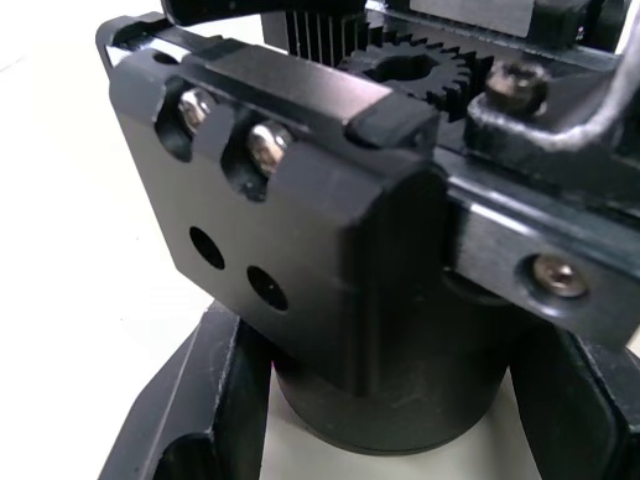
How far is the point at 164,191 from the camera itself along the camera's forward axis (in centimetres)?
6.2

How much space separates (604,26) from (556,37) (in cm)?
1.4

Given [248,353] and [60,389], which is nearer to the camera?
[248,353]

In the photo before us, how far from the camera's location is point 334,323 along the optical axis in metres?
0.052

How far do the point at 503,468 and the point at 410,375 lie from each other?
0.117 ft

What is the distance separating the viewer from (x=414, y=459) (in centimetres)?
8.4

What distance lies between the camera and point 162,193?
0.062 meters

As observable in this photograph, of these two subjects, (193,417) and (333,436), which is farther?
(333,436)

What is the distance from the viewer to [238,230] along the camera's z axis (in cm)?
5.5

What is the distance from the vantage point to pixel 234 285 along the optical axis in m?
0.061

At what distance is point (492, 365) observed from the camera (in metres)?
0.073

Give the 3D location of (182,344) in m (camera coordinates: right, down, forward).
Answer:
(-0.019, 0.015, 0.069)

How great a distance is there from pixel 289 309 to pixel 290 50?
1.63 inches

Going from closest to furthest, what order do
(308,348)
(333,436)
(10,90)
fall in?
(308,348) < (333,436) < (10,90)

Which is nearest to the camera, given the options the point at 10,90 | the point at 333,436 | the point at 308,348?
the point at 308,348

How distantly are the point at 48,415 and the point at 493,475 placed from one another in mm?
85

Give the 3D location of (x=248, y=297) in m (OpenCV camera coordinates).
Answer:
(-0.009, 0.007, 0.061)

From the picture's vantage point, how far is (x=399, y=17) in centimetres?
7.0

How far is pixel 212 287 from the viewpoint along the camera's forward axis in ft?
0.217

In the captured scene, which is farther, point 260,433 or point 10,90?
point 10,90

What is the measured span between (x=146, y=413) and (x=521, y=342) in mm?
58

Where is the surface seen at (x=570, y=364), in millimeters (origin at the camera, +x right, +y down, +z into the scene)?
(35, 17, 65)
